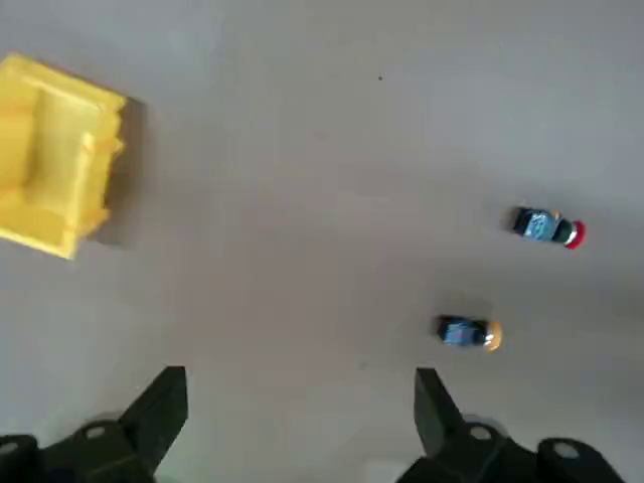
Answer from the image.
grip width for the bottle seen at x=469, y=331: 39 mm
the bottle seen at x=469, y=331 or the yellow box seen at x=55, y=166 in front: the yellow box
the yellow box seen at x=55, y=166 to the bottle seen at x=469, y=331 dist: 565 mm
